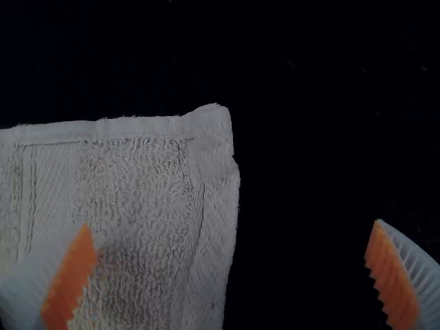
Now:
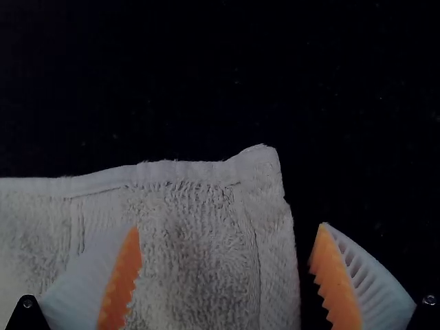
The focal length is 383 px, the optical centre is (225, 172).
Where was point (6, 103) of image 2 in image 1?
out of view
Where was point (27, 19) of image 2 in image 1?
out of view
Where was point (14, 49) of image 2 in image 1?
out of view
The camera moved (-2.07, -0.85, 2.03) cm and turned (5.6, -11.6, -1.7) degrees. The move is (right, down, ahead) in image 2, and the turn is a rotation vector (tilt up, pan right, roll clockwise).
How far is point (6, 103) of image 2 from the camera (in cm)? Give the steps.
Same point in image 1: out of view, so can't triangulate
Depth ≈ 18.8 cm
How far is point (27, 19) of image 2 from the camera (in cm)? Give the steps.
Same point in image 1: out of view, so can't triangulate
Depth ≈ 20.8 cm
